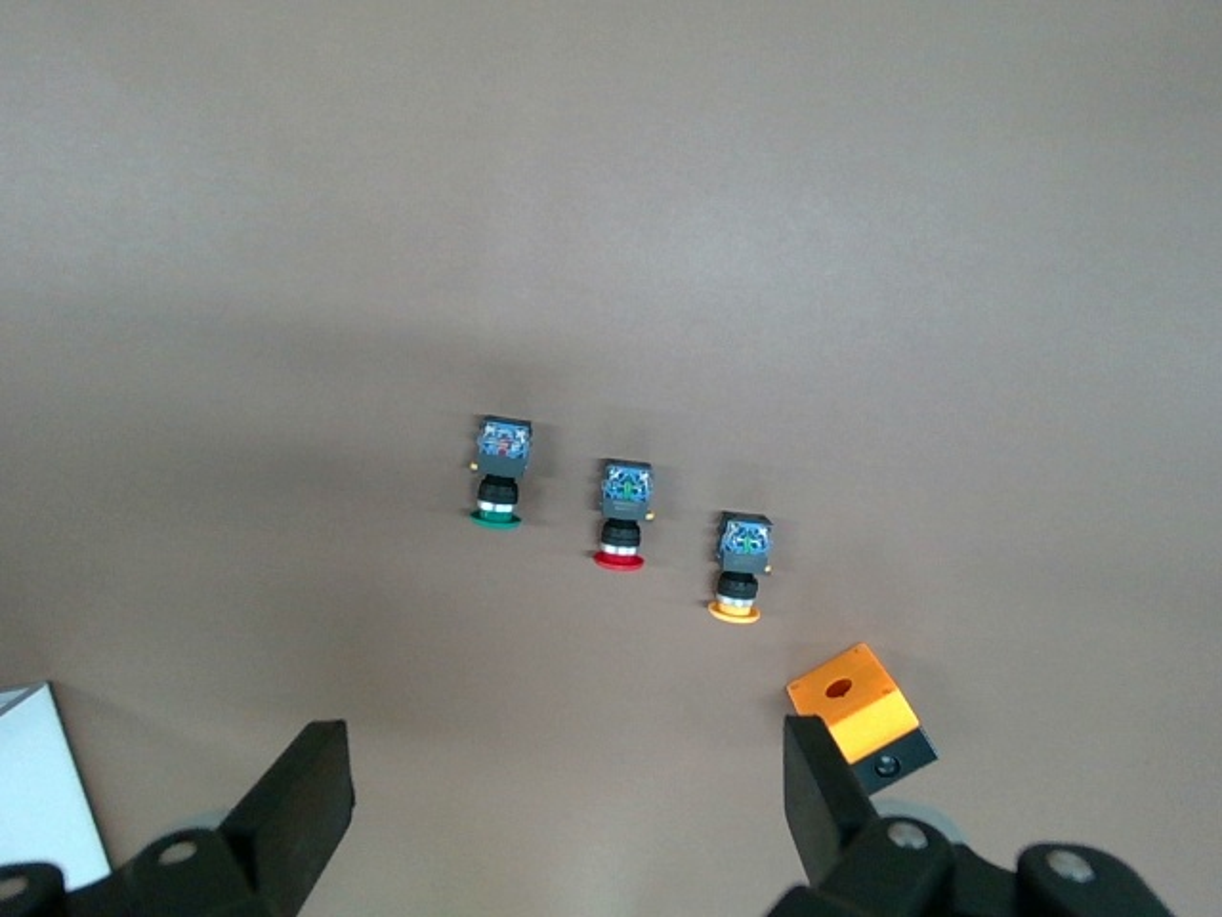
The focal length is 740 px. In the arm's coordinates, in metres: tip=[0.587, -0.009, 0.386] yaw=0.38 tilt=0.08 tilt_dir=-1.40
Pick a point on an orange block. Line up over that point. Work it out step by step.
Orange block: pixel (850, 688)
Spot straight below the gripper: (604, 438)
Gap right in the picture ≈ 0.179 m
Gap up in the picture ≈ -0.181 m
Picture right, in the arm's axes = (cos(yaw), sin(yaw)) = (cos(0.38), sin(0.38)) = (0.929, 0.371)
Picture up, in the arm's axes = (-sin(yaw), cos(yaw)) = (-0.371, 0.929)
Move = gap right × picture right + gap up × picture up = 0.179 × (0.929, 0.371) + (-0.181) × (-0.371, 0.929) = (0.233, -0.102) m
New position = tip + move = (0.587, -0.009) + (0.233, -0.102) = (0.820, -0.111) m
Distance to move = √(0.233² + (-0.102)²) = 0.254 m
Lined up before moving (within 0.02 m)? 0.254 ≥ 0.02, so no
